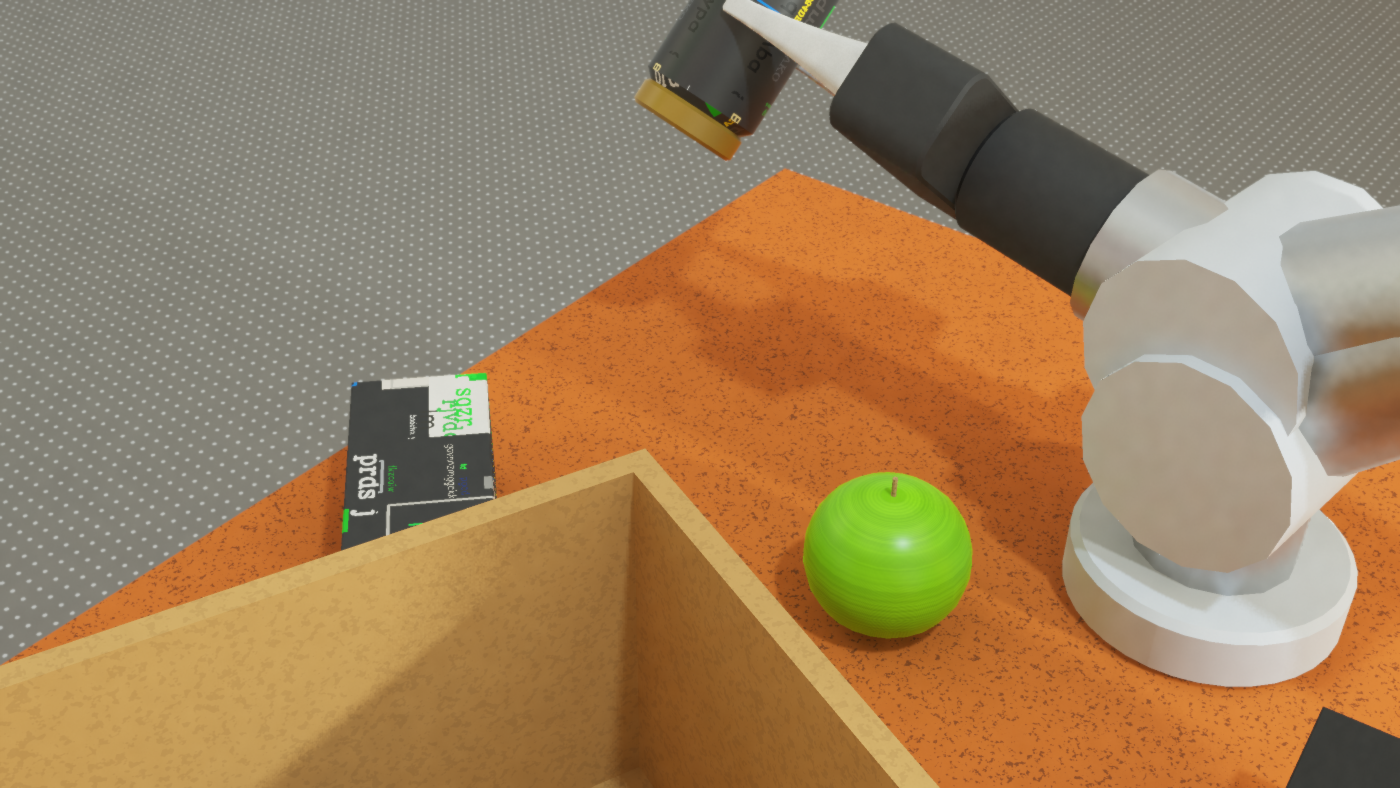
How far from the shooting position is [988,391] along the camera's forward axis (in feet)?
3.041

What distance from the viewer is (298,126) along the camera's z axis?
2.741 meters

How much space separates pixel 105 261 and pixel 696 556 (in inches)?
80.20

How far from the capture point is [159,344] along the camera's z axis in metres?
2.192

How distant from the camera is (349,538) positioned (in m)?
0.711

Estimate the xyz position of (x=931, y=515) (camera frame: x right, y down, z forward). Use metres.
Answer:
(0.107, 0.056, 0.726)

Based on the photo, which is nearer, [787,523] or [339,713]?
[339,713]

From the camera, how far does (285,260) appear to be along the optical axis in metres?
2.377

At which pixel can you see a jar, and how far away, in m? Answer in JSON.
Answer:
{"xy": [721, 72], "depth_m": 0.820}

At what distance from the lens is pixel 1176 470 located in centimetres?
69.3

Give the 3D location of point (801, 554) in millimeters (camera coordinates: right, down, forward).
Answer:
(52, 83, 809)

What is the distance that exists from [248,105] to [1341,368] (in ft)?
8.119

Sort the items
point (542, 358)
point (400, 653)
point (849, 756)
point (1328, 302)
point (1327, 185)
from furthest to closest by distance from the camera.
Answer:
point (542, 358), point (1327, 185), point (1328, 302), point (400, 653), point (849, 756)

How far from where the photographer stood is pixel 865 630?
2.414ft

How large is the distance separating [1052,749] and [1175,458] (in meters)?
0.142

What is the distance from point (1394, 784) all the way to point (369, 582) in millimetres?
396

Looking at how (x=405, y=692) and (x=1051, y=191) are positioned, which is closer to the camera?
(x=405, y=692)

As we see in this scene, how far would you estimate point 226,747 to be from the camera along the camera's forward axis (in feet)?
1.844
